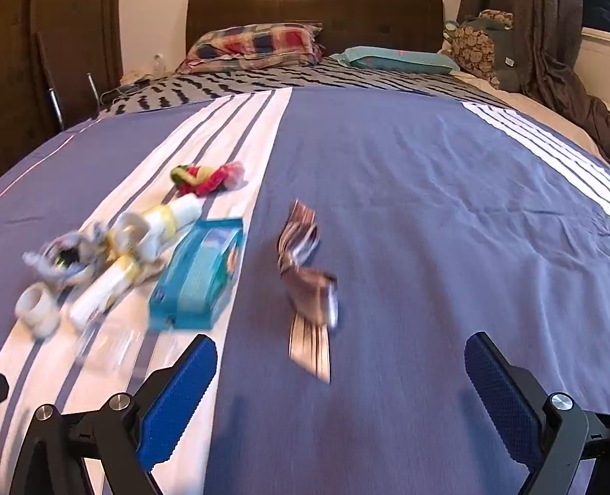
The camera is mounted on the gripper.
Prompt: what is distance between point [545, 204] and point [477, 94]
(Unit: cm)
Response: Looks like 83.7 centimetres.

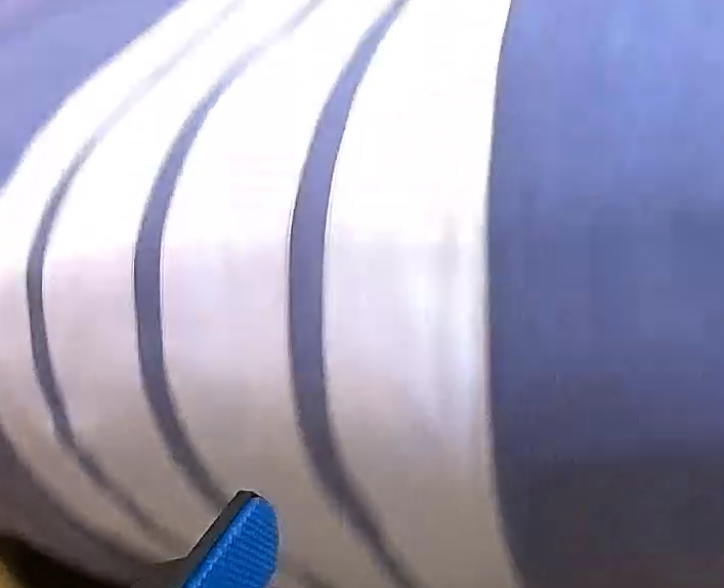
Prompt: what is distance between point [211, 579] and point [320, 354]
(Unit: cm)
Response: Looks like 7.9 centimetres.

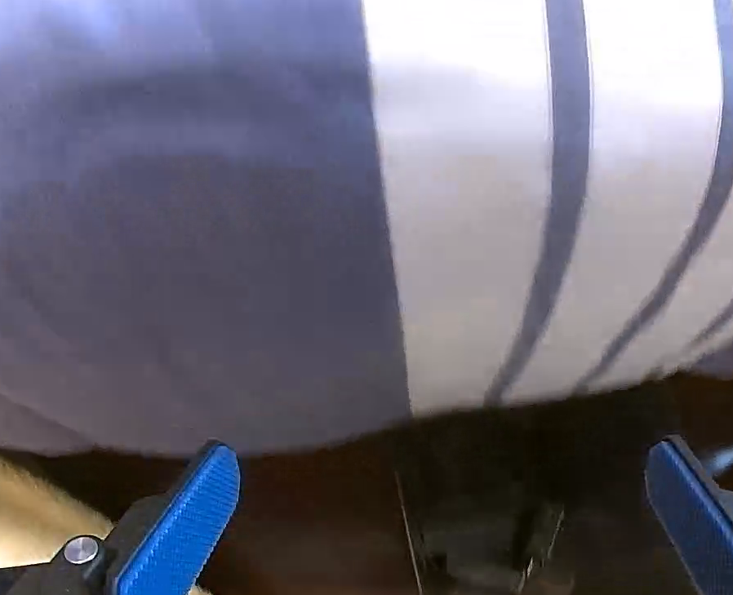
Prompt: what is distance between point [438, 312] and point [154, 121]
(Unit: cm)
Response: Looks like 10.8 centimetres.

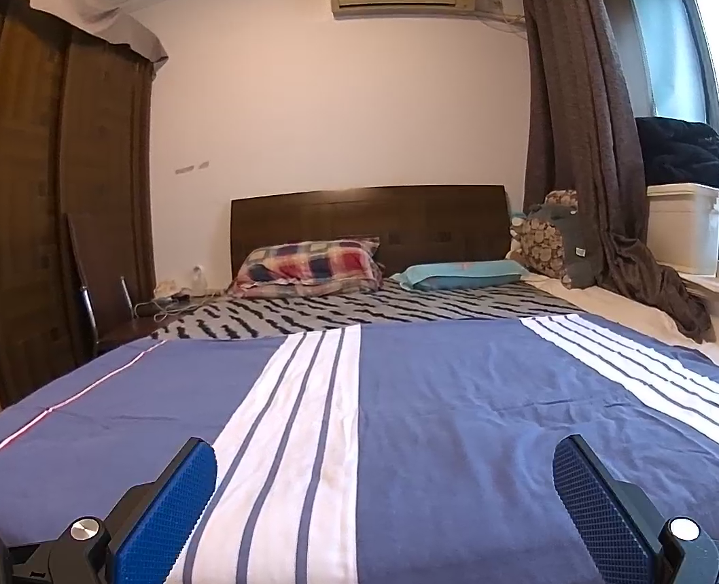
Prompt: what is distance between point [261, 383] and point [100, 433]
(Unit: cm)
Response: Looks like 31.9 centimetres.

